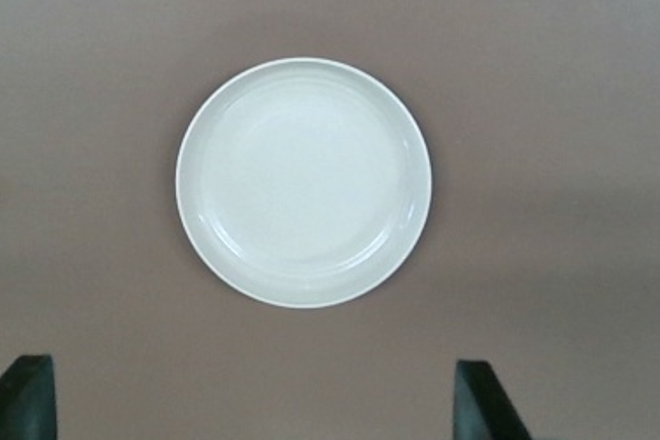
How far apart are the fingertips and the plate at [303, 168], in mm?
Roughly 382 mm.
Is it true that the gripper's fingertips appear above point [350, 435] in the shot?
Yes.
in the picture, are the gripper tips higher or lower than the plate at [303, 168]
Lower.
